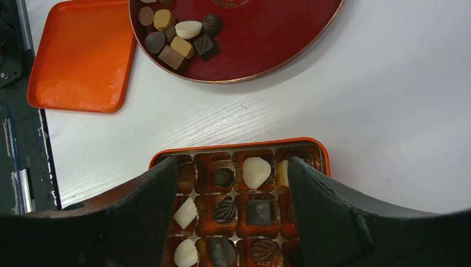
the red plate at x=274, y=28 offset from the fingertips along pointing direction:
21cm
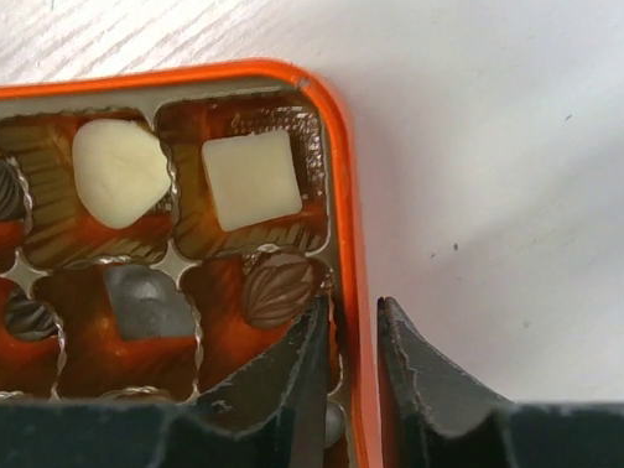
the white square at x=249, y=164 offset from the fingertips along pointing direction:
4cm
